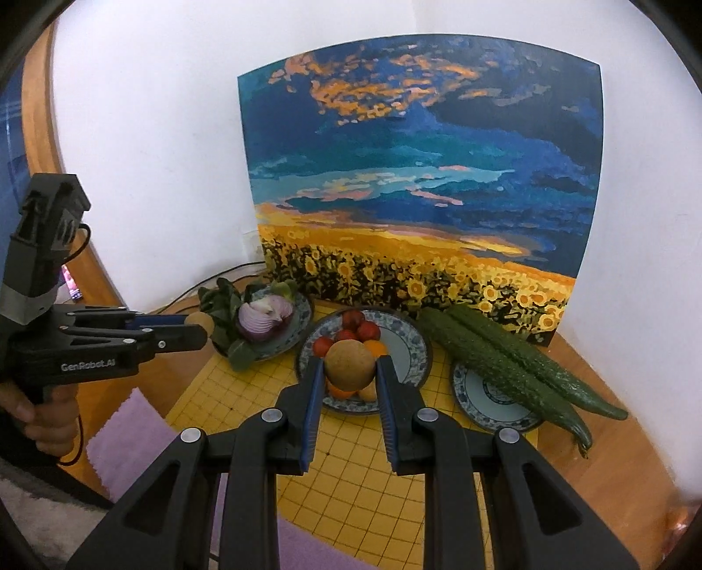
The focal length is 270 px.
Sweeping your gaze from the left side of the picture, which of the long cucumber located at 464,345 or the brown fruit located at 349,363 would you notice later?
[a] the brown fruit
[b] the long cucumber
b
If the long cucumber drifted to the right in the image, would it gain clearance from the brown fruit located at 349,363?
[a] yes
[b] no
a
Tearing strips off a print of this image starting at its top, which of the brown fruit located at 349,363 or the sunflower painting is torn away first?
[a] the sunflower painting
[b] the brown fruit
a
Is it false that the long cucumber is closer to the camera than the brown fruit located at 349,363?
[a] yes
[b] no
a
